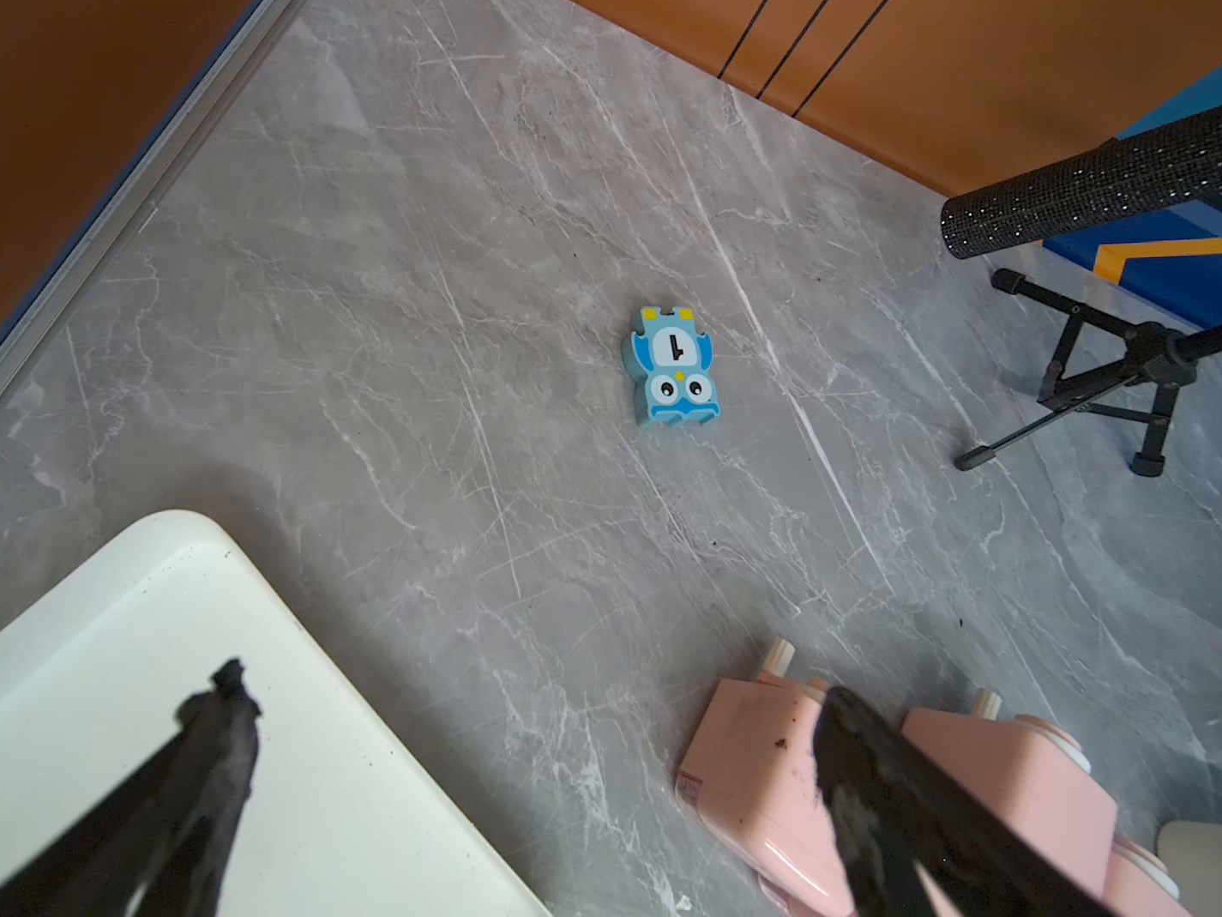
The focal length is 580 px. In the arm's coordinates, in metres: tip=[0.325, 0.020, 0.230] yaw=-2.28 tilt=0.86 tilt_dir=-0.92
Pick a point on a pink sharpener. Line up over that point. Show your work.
Pink sharpener: pixel (742, 761)
Spot straight below the gripper: (442, 661)
Offset right in the image ≈ 0.129 m
Offset up in the image ≈ -0.037 m
Image right, in the arm's axes = (cos(yaw), sin(yaw)) = (cos(-2.28), sin(-2.28)) = (-0.651, -0.759)
Image up, in the arm's axes = (-sin(yaw), cos(yaw)) = (0.759, -0.651)
Move = offset right × image right + offset up × image up = 0.129 × (-0.651, -0.759) + (-0.037) × (0.759, -0.651) = (-0.112, -0.074) m
Target = tip + move = (0.325, 0.020) + (-0.112, -0.074) = (0.213, -0.054) m
Distance to move = √((-0.112)² + (-0.074)²) = 0.134 m
Lined up already (within 0.02 m)? 0.134 ≥ 0.02, so no
